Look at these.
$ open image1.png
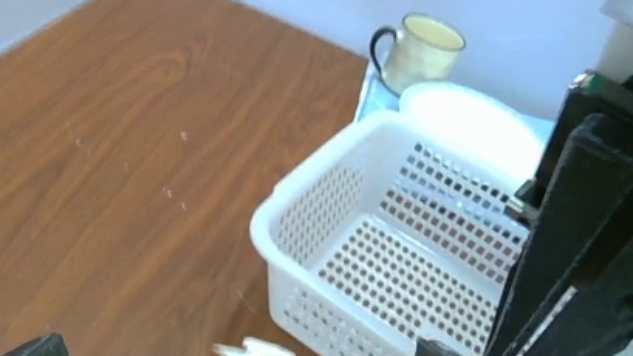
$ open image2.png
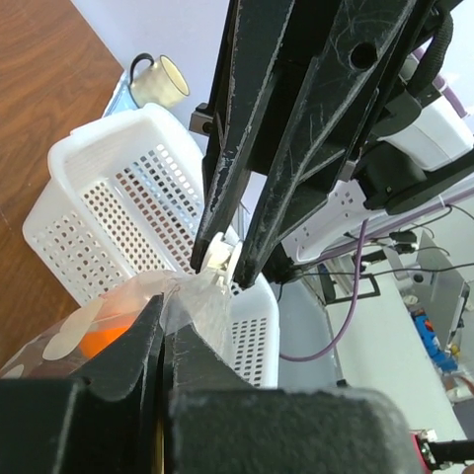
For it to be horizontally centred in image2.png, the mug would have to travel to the right.
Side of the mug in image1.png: right.
